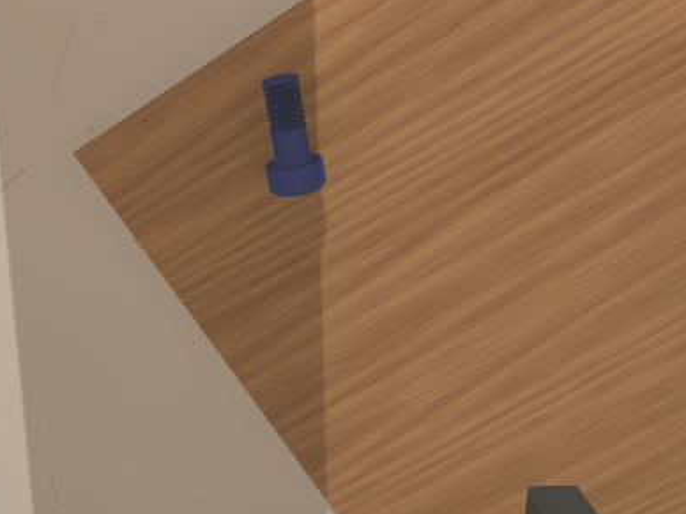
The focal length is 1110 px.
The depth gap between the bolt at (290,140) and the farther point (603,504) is 0.058 m.
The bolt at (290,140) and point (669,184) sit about 0.105 m from each other.
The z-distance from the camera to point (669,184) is 0.311 m.
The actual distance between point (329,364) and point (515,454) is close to 0.064 m.
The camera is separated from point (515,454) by 0.337 m.
